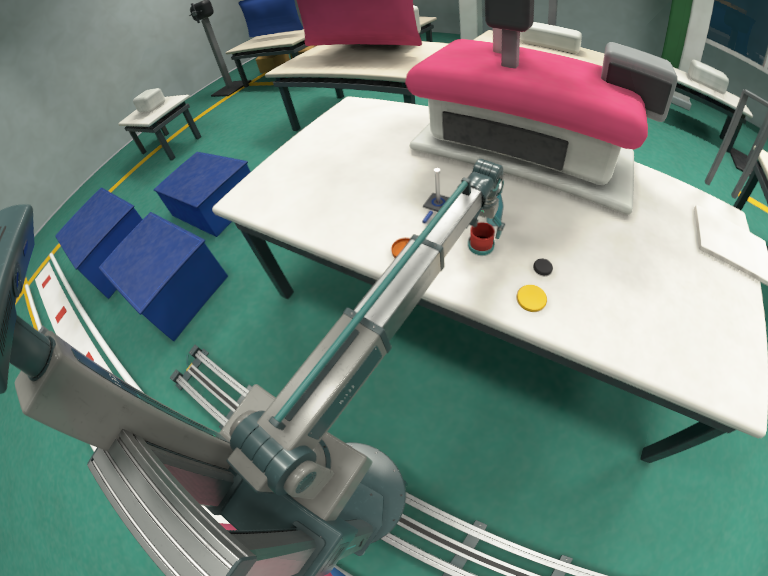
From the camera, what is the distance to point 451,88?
3.671 ft

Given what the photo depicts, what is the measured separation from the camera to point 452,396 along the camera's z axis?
1.633 m

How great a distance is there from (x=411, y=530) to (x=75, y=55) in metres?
6.870

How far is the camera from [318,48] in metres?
3.097

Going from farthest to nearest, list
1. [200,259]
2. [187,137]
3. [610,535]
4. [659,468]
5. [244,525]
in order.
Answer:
[187,137] → [200,259] → [659,468] → [610,535] → [244,525]

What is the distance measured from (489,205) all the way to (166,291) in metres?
1.878

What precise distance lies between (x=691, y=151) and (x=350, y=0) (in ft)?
12.050

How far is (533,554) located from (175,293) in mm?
2368

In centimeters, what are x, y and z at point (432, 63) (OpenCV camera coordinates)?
(18.6, -86.2, 116.1)

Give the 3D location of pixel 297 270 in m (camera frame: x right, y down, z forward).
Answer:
(-0.560, -0.113, 2.239)

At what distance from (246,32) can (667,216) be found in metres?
7.744

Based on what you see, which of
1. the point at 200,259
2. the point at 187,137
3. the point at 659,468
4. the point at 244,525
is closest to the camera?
the point at 244,525

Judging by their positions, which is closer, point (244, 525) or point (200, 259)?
point (244, 525)

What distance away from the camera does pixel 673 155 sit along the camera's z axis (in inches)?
99.59

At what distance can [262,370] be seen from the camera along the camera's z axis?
1.849 meters

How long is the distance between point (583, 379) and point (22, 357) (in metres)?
1.989

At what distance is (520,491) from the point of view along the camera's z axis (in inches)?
51.72

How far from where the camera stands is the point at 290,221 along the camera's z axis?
134.6 centimetres

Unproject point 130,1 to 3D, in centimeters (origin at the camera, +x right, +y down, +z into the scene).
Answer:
(-411.0, -464.5, 329.7)

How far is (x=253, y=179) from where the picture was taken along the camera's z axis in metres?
1.578

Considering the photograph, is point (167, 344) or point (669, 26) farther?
point (669, 26)

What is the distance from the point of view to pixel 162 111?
3203mm

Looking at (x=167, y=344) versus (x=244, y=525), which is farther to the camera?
(x=167, y=344)
